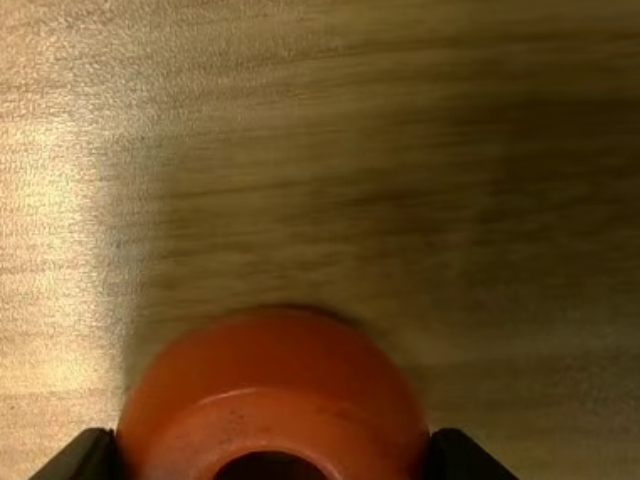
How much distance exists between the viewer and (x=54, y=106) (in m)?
0.083

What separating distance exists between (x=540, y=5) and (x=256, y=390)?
5.8cm

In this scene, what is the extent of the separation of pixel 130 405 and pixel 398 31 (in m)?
0.060

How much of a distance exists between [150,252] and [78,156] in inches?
0.64

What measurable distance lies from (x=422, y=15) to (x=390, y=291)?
0.038 m

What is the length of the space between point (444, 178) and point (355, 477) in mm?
40

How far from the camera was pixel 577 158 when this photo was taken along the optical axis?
0.090m

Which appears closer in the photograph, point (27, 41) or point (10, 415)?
point (27, 41)

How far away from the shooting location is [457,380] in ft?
0.334

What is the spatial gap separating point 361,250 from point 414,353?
1.9cm

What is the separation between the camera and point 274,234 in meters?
0.091

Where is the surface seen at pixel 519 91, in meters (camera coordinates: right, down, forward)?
(0.025, -0.019, 0.086)

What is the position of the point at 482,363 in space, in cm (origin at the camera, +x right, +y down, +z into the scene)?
(2.4, 1.9, 10.1)

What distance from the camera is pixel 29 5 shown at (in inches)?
3.07

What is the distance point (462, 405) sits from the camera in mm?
104

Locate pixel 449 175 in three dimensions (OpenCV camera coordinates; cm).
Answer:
(1.7, -0.9, 9.0)

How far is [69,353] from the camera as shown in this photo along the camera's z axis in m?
0.096

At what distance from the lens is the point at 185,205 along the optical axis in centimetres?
8.9

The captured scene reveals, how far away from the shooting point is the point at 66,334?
3.74 inches
